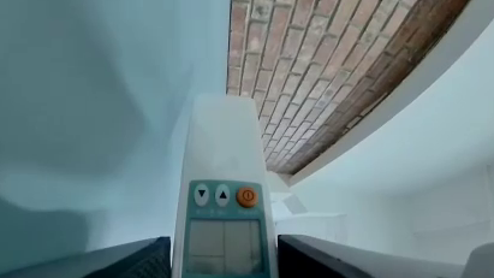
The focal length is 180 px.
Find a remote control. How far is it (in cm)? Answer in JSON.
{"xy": [222, 208], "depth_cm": 9.4}
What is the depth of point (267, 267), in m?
0.080
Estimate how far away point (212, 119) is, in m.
0.119
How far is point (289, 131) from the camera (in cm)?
97.2
